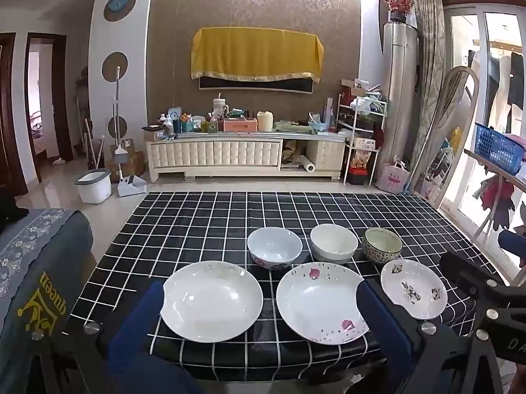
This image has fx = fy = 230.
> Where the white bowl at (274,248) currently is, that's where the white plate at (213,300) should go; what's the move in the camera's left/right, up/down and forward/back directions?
right by 11.3 cm, up by 7.6 cm, forward by 10.8 cm
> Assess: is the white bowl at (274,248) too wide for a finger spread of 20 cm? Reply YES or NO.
NO
